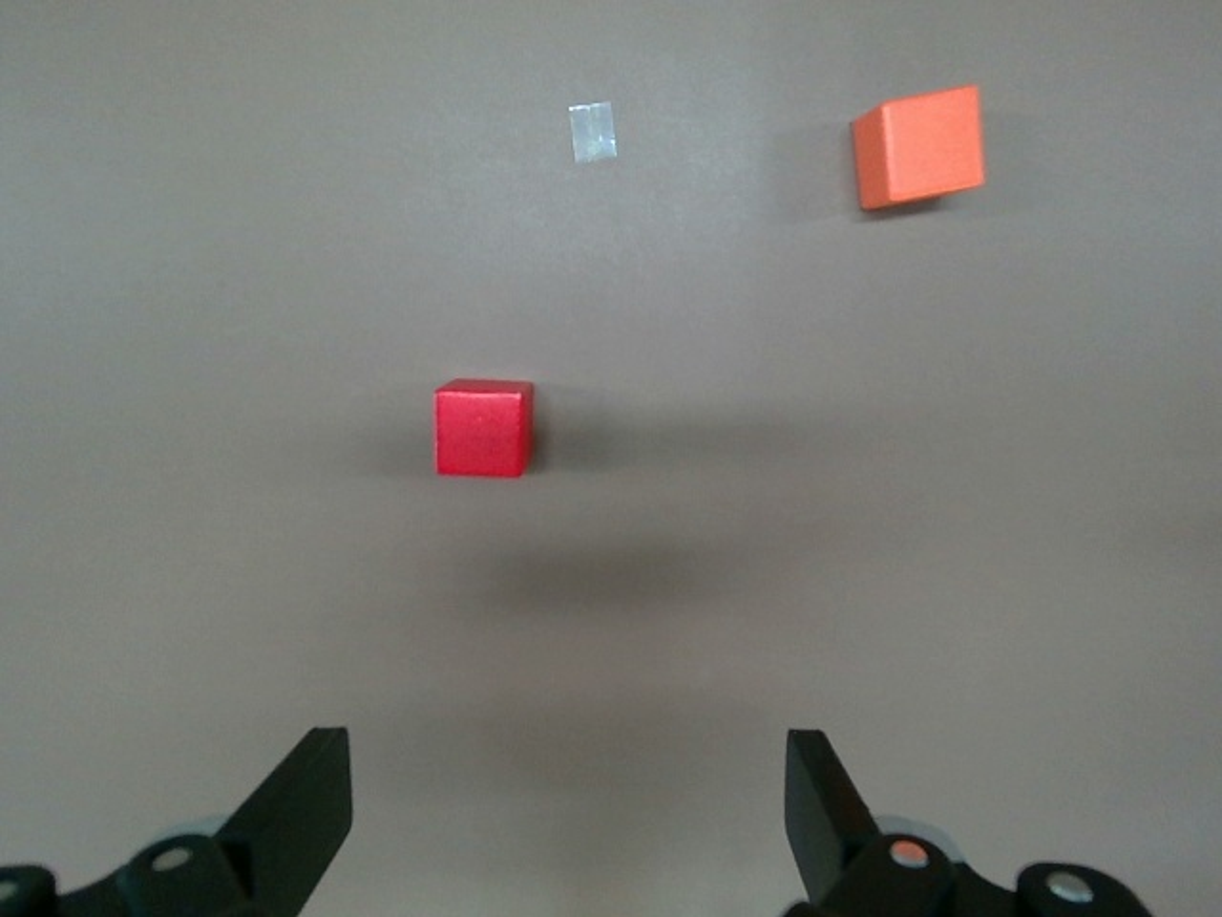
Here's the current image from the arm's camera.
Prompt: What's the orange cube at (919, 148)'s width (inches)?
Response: Approximately 2.5 inches

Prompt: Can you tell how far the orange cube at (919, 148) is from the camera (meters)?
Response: Approximately 0.377 meters

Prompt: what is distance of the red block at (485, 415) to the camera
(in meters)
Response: Approximately 0.403 meters

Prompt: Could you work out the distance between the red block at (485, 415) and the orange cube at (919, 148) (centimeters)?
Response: Approximately 26.5 centimeters

